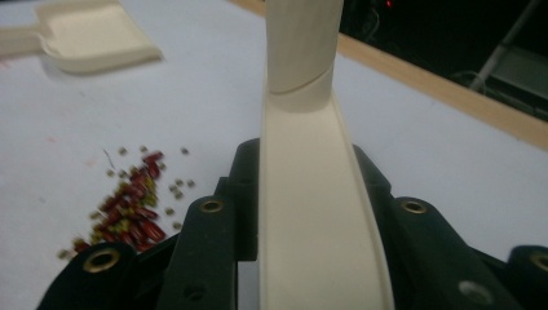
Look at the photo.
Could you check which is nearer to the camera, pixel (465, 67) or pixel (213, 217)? pixel (213, 217)
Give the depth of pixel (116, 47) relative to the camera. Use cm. roughly 32.5cm
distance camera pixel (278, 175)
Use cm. roughly 8.3cm
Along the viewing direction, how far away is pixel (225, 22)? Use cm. roughly 40.1cm
